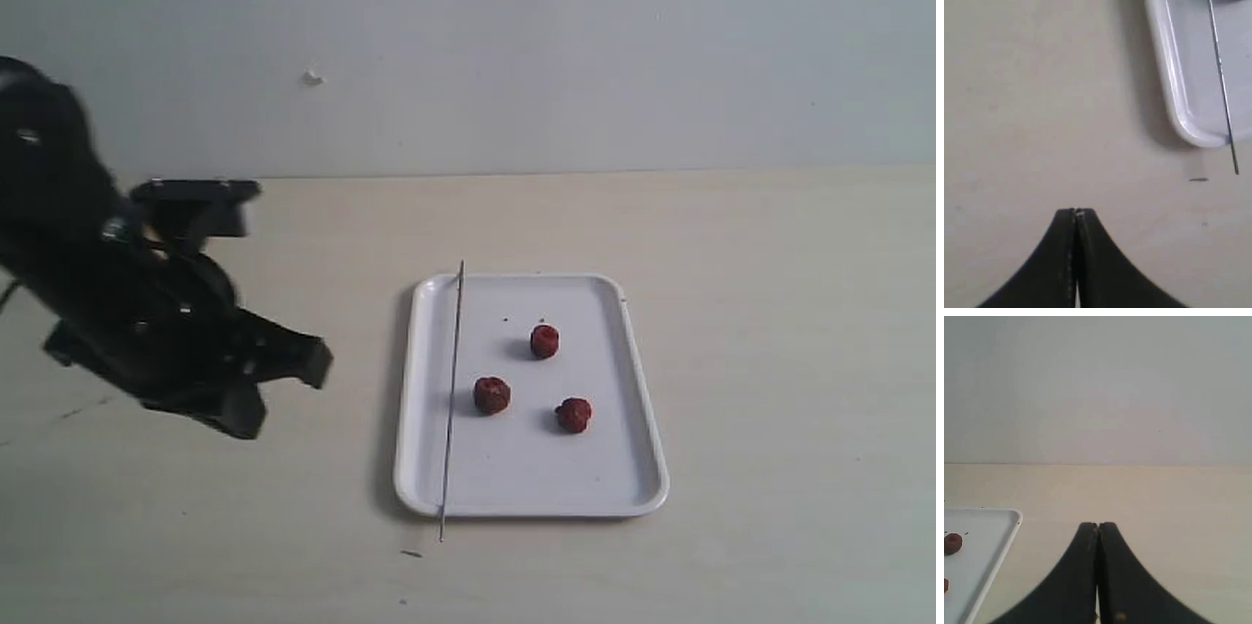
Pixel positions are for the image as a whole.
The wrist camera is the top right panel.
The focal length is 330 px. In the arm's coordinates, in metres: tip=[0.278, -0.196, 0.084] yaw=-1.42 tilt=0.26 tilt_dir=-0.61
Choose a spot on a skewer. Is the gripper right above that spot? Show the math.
Skewer: pixel (1221, 73)
Where the gripper would land: (1047, 169)
Error right in the picture ~ 0.119 m
Error up in the picture ~ 0.062 m
Picture right, in the arm's axes = (cos(yaw), sin(yaw)) = (cos(-1.42), sin(-1.42)) = (0.150, -0.989)
Picture up, in the arm's axes = (-sin(yaw), cos(yaw)) = (0.989, 0.150)
Move = error right * picture right + error up * picture up = 0.119 * (0.150, -0.989) + 0.062 * (0.989, 0.150) = (0.079, -0.108) m
Target = tip + move = (0.278, -0.196) + (0.079, -0.108) = (0.357, -0.304) m
Distance to move = sqrt(0.079**2 + (-0.108)**2) = 0.134 m
Lined up (within 0.02 m)? 0.134 >= 0.02, so no
